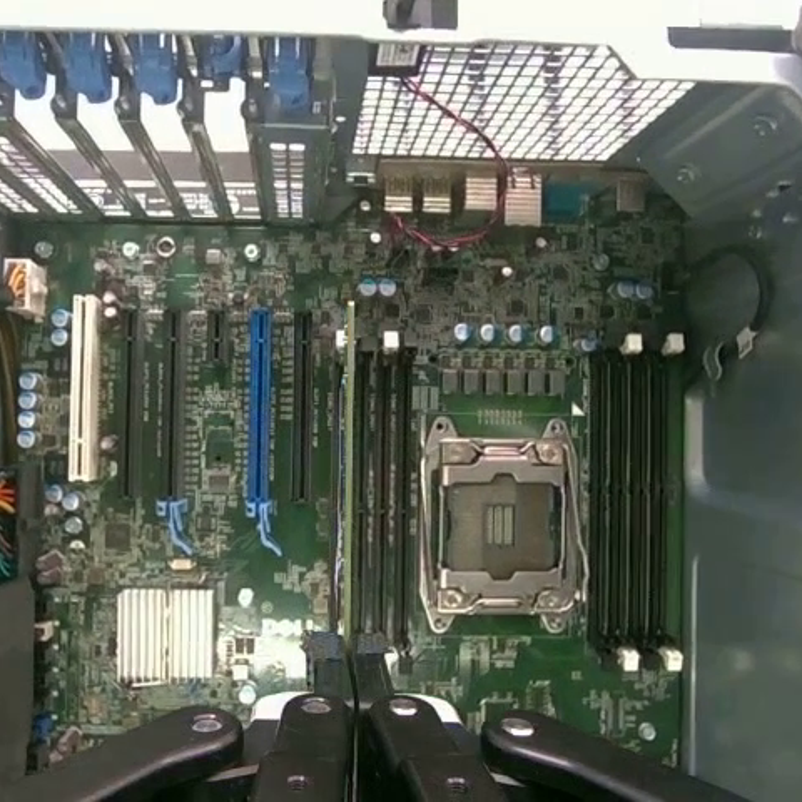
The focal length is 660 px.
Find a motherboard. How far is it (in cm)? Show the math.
Position in the image: (505, 360)
Opposite edges: (47, 479), (680, 479)
Apparent size = 680 − 47 = 633 px
Actual size ≈ 30.6 cm
Distance = focal length × actual size ÷ apparent size = 660 × 30.6 ÷ 633 = 31.9 cm
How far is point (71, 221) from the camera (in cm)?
31.6
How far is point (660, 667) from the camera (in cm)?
30.6
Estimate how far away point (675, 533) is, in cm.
32.1
